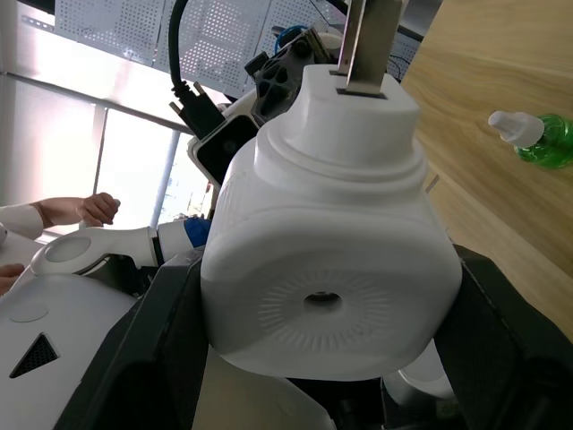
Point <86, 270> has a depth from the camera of 30 cm.
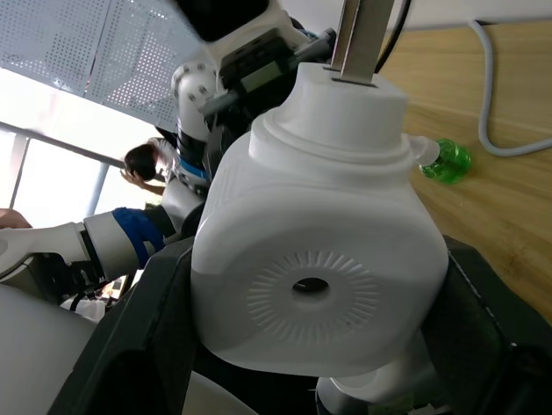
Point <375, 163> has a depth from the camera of 7 cm.
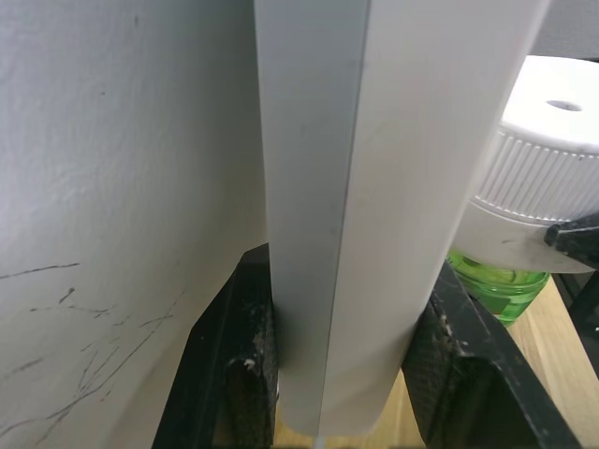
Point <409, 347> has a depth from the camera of 7 cm.
